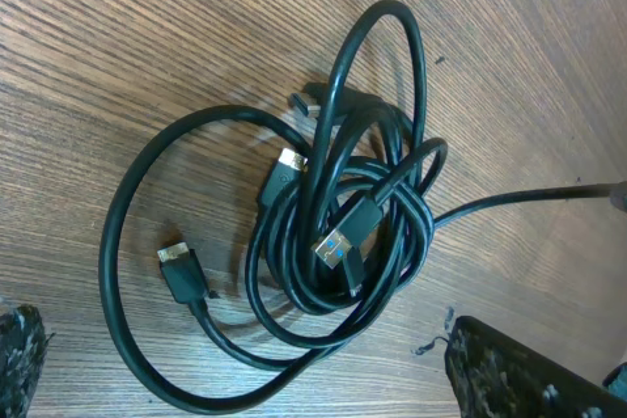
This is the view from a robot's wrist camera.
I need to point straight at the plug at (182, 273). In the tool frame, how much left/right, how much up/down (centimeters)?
2.7cm left, then 3.5cm down
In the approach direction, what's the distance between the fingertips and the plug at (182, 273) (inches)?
2.6in
